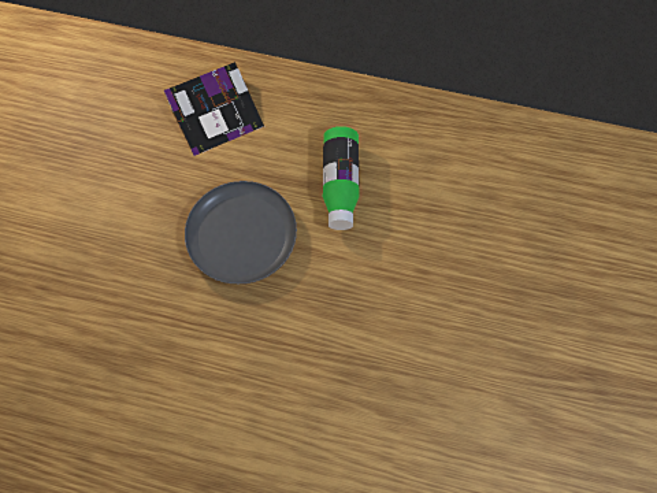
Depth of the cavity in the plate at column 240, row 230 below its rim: 1.3 cm
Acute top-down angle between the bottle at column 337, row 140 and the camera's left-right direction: 89°
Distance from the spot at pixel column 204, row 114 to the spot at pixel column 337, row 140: 18.0 cm
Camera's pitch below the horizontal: 68°
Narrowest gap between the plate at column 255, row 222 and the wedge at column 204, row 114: 6.5 cm
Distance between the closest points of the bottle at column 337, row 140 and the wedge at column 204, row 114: 8.4 cm
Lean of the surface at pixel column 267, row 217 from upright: 90°
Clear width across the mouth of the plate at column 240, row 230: 13.1 cm
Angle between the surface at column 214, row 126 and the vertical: 67°
